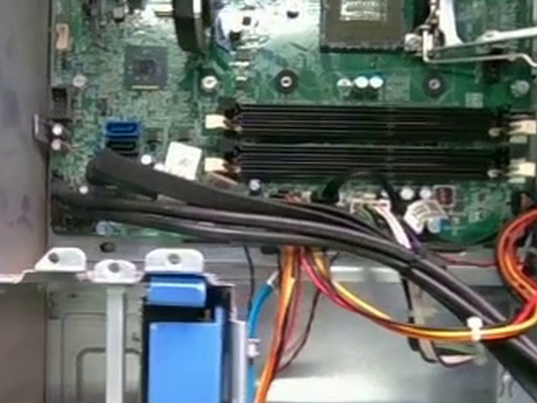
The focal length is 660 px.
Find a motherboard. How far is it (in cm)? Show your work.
Position in the image: (235, 50)
Opposite edges: (53, 58), (530, 67)
Span in pixels = sqrt((530 - 53)^2 + (67 - 58)^2) = 477 px
Physical span ≈ 24.5 cm
Distance = focal length * physical span / span in pixels = 660 * 24.5 / 477 = 33.9 cm
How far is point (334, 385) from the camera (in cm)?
35.7
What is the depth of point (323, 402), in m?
0.357
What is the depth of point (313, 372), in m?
0.357
